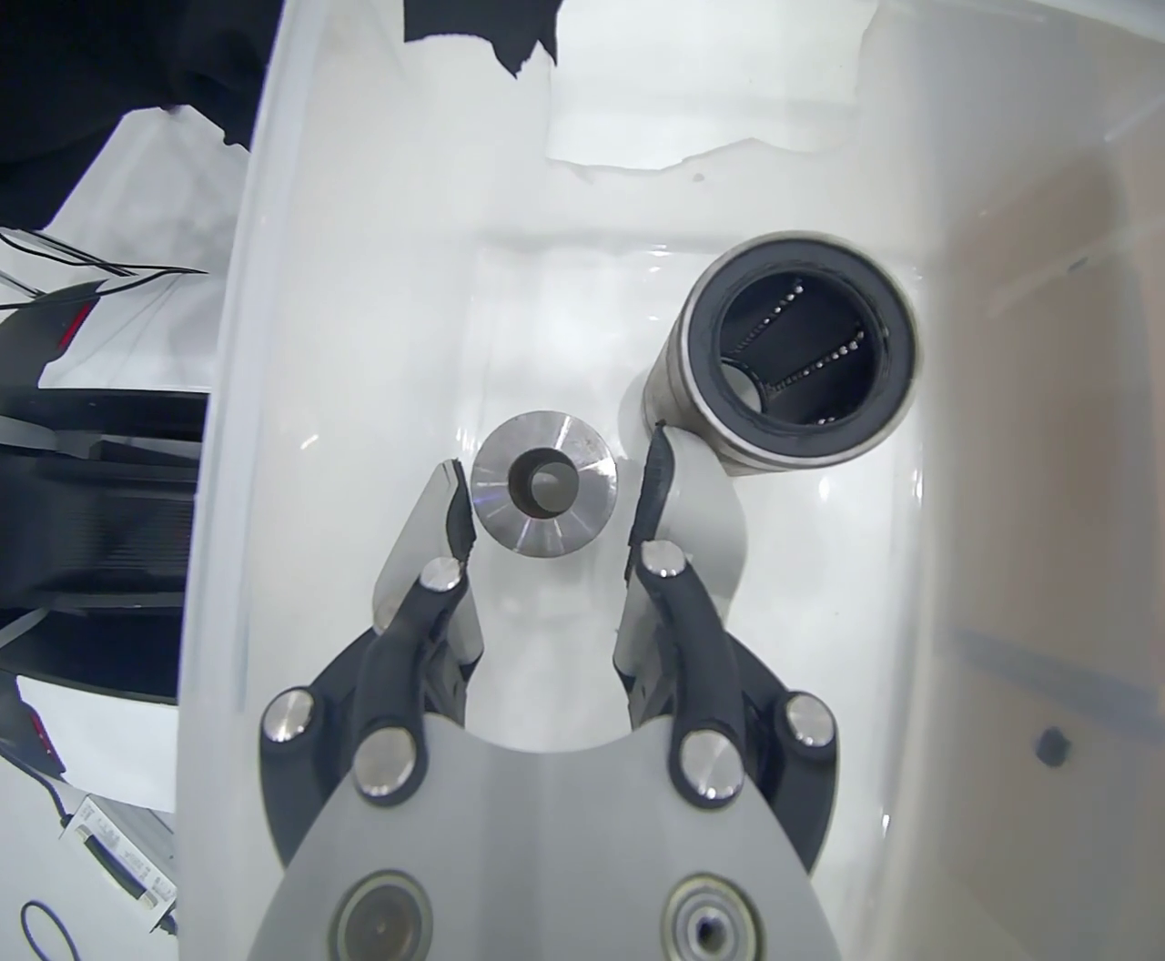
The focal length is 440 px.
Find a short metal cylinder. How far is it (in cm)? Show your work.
Location: (543, 479)
Endpoints: (470, 484), (617, 484)
Apparent size = 617 - 470 = 147 px
Actual size ~ 3.7 cm
Depth = focal length * actual size / apparent size = 440 * 3.7 / 147 = 11.1 cm
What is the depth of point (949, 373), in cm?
14.3
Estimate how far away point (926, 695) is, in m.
0.142
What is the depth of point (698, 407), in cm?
9.3
